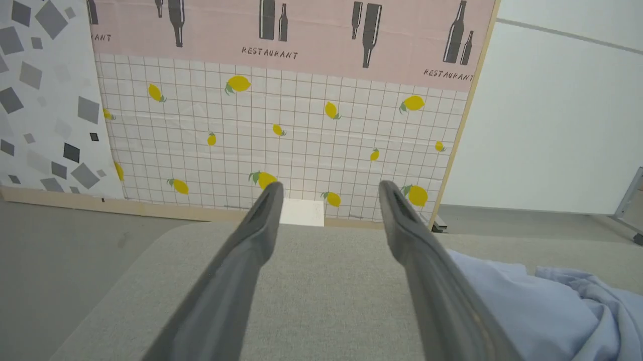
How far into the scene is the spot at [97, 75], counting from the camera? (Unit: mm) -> About 748 mm from the camera.
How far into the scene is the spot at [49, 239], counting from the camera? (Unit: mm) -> About 792 mm from the camera.
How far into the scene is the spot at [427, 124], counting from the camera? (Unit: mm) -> About 823 mm from the camera.
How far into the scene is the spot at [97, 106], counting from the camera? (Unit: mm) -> About 780 mm from the camera.
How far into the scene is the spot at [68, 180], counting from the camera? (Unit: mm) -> About 883 mm from the camera.
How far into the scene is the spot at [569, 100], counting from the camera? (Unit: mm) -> About 978 mm from the camera.
